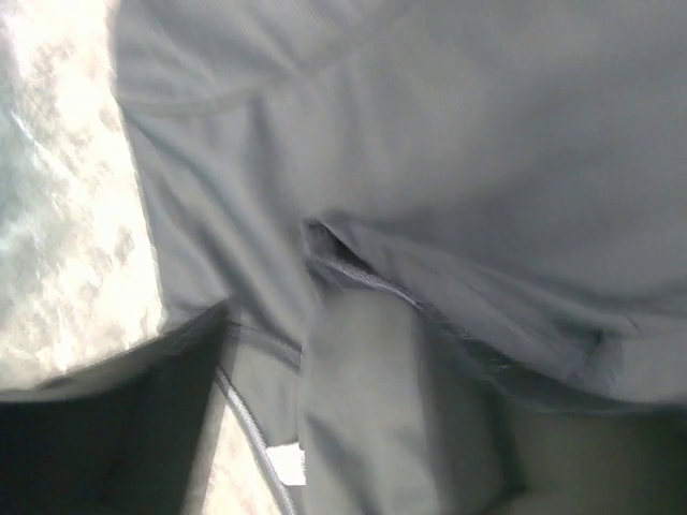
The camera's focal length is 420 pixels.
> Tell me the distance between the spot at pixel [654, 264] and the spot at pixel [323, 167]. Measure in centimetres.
~14.3 centimetres.
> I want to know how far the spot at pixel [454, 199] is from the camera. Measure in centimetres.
~18.0 centimetres.
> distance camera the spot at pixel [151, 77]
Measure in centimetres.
~19.8 centimetres.
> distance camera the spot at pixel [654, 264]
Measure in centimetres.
~16.9 centimetres.
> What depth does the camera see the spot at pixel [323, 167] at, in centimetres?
~19.0 centimetres.
